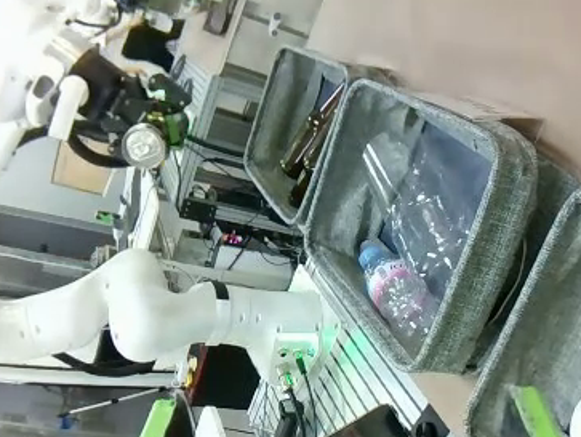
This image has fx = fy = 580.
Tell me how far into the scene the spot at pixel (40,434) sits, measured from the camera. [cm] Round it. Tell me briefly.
Relative to the camera, the spot at pixel (40,434) sits at a depth of 328cm.

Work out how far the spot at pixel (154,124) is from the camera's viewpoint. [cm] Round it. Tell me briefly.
The spot at pixel (154,124) appears at a camera distance of 75cm.

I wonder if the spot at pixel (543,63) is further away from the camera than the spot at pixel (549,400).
yes

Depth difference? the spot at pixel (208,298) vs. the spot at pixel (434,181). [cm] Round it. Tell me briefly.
Relative to the spot at pixel (434,181), the spot at pixel (208,298) is further back by 40cm.

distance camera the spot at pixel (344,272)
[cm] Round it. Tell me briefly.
From where the picture was taken, the spot at pixel (344,272) is about 66cm away.

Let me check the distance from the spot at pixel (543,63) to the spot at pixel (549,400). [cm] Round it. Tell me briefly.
The spot at pixel (543,63) and the spot at pixel (549,400) are 32cm apart.

